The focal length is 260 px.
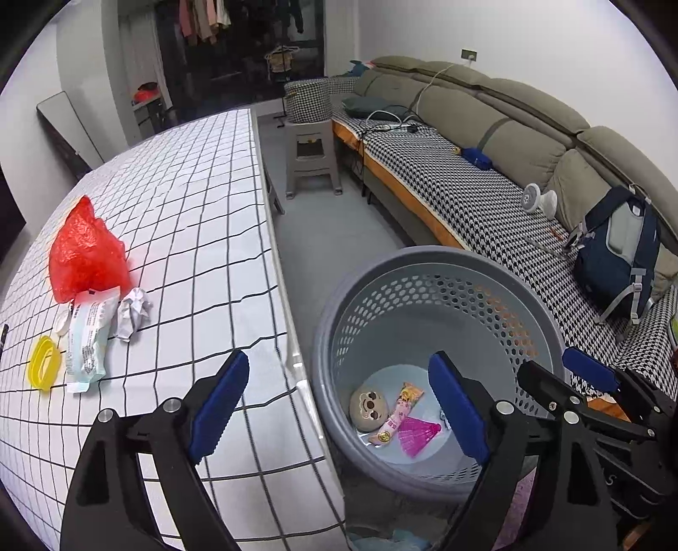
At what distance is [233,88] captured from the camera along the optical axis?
8.344 feet

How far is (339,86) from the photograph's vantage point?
2.253 metres

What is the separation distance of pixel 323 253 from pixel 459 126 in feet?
3.556

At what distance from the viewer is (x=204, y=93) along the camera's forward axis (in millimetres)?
2445

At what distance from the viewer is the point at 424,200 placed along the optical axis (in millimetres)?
900

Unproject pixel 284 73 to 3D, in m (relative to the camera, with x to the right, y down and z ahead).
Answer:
(-0.732, -2.767, 2.543)

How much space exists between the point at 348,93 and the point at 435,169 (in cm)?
212.7

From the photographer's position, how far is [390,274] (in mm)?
290

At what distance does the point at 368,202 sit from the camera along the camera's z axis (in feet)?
5.203

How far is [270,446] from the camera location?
0.138 meters

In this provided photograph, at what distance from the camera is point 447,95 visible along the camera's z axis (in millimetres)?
1237

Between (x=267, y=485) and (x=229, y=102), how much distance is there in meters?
3.939

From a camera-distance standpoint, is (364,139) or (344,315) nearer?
(344,315)

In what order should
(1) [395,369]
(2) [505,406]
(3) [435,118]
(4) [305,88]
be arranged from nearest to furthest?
(2) [505,406]
(1) [395,369]
(4) [305,88]
(3) [435,118]

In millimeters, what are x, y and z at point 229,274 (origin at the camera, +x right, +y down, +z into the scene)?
(-106, -9, 234)

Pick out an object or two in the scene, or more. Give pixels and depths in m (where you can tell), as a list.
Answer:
- grey plastic stool (311, 156): 1.509 m
- checked tablecloth (190, 190): 0.353 m
- wipes packet (88, 339)
- yellow ring (43, 366)
- houndstooth cover (466, 190): 0.862 m
- red plastic bag (85, 254)

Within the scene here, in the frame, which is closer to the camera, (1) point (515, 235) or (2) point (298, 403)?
(2) point (298, 403)

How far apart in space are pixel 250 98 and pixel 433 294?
3762 millimetres
